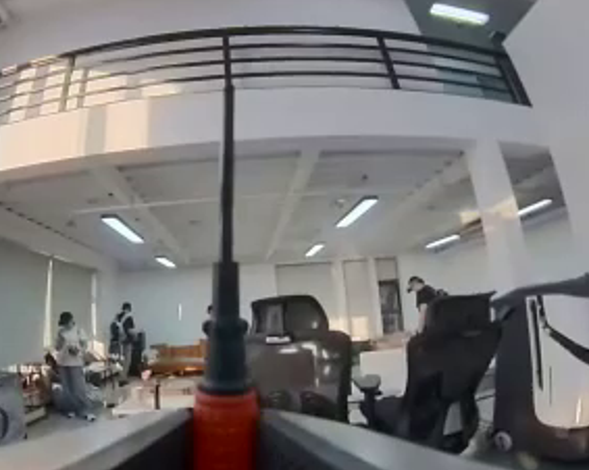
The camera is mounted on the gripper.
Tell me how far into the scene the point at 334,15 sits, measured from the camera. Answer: 321.8 centimeters
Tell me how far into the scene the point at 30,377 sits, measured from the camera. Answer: 327.7 centimeters
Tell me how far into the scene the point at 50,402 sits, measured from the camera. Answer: 347.5 centimeters
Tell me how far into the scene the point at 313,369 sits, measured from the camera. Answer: 116.1 centimeters
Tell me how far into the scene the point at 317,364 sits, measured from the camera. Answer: 115.2 centimeters
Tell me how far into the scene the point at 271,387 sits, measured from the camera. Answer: 124.4 centimeters
